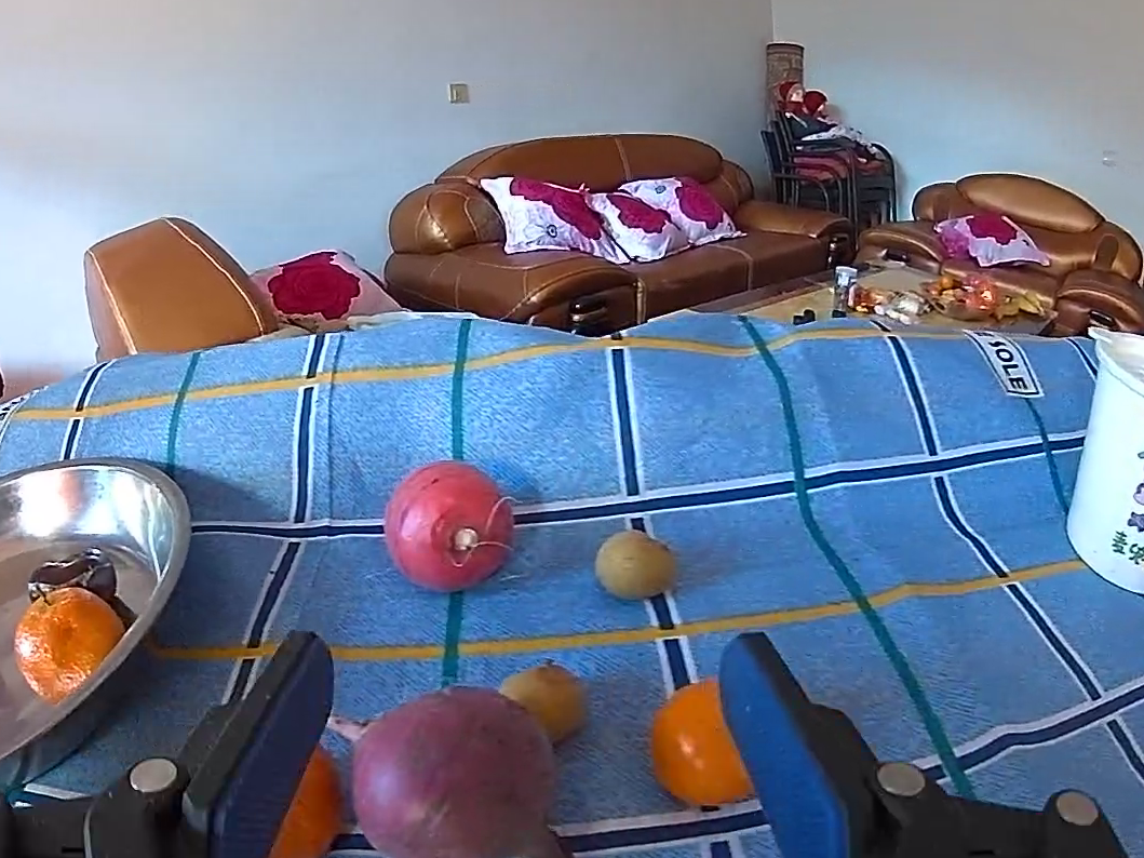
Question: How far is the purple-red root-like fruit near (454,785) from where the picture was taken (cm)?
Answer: 13.3 cm.

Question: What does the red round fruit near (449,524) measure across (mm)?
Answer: 50 mm.

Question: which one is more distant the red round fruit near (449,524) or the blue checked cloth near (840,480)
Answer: The blue checked cloth.

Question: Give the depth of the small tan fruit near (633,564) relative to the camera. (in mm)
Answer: 239 mm.

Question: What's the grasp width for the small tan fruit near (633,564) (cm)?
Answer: 3.1 cm.

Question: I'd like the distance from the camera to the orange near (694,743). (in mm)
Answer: 157 mm.

